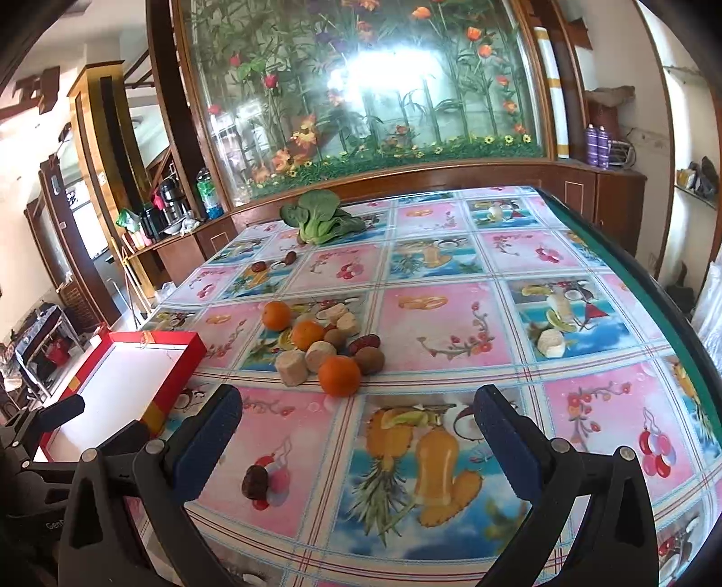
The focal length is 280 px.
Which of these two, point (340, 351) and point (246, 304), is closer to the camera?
point (340, 351)

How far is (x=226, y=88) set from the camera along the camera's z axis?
1072mm

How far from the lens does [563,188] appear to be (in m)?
1.038

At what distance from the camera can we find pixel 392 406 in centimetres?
20.3

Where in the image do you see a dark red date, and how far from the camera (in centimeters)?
(363, 343), 24.6 centimeters

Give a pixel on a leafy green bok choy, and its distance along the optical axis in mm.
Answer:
[318,217], 493 mm

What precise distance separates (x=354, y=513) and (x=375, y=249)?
37.7 centimetres

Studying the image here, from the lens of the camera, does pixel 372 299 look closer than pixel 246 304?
Yes

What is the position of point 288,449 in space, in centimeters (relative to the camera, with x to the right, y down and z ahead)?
(-5.3, 11.0, 18.8)

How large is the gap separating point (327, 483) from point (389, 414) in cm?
6.9

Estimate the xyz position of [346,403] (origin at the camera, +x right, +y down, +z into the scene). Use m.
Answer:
(-0.009, 0.079, 0.215)

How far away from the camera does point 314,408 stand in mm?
218

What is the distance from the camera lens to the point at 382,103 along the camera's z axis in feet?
3.573

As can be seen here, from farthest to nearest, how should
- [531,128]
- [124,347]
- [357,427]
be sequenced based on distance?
[531,128] > [124,347] > [357,427]

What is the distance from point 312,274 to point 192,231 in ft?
4.421

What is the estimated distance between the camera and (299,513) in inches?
5.60

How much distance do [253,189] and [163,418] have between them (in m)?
1.468

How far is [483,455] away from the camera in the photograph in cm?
15.0

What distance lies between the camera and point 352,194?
129.0cm
